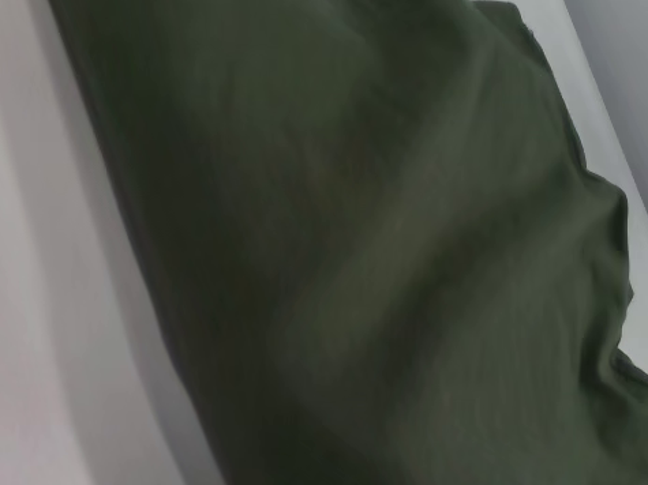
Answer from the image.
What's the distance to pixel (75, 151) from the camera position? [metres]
0.19

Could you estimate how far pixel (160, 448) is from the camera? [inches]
7

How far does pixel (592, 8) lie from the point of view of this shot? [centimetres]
73

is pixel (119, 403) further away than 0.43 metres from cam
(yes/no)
No.

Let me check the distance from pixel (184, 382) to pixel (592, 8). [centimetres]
64

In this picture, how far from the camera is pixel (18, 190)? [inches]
7

